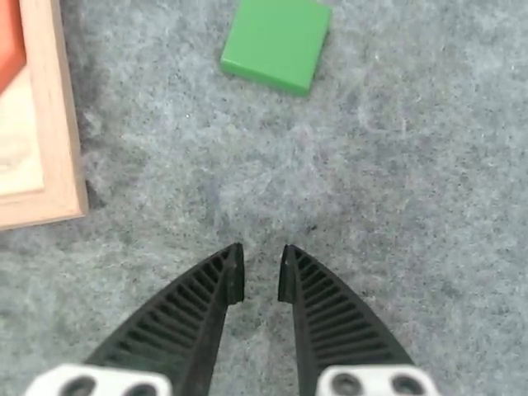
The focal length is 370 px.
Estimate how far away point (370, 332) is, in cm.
9.4
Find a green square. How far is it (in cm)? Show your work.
Pixel: (276, 42)
Edges: (231, 24), (319, 52)
Apparent span = sqrt((319 - 231)^2 + (52 - 24)^2) = 92 px
Real span: about 3.5 cm
Depth = focal length * real span / apparent span = 370 * 3.5 / 92 = 14.1 cm
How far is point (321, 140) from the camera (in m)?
0.15
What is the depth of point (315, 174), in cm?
15.2
